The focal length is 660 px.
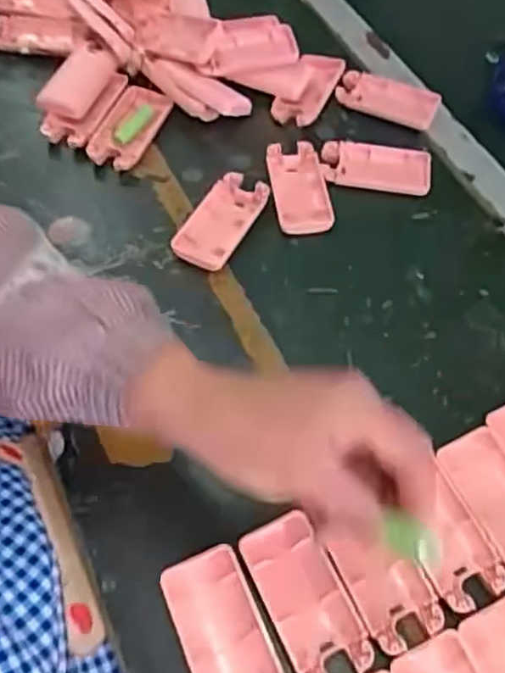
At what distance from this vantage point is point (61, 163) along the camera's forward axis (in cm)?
58.5

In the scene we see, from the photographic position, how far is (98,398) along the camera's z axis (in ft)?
1.07

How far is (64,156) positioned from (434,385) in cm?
37.2

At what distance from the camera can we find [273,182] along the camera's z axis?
560mm

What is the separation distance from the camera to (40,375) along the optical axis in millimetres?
321

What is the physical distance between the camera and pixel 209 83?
60.3 cm

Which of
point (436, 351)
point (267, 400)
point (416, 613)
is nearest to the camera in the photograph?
point (267, 400)

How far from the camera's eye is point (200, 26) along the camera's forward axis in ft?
1.97

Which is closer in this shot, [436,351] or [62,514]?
[62,514]

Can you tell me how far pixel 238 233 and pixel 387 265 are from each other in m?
0.12

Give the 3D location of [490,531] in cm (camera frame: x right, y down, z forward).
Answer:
(14.9, 12.2, 41.1)

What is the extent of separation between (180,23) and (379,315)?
0.34 metres

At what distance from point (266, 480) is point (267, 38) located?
474mm

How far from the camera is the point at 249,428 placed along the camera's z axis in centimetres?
29.3

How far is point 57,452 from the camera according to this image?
448 mm

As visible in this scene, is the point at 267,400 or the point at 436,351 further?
the point at 436,351

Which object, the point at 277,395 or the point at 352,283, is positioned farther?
the point at 352,283

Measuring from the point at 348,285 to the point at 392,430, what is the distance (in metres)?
0.23

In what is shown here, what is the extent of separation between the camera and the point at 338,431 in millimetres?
291

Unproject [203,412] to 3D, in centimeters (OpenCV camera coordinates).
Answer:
(-2.2, 3.4, 30.1)

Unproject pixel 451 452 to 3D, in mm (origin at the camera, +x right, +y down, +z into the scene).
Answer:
(133, 77, 437)

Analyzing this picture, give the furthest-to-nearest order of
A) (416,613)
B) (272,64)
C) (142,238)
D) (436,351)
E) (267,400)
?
(272,64)
(142,238)
(436,351)
(416,613)
(267,400)

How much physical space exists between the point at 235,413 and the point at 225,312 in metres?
0.22
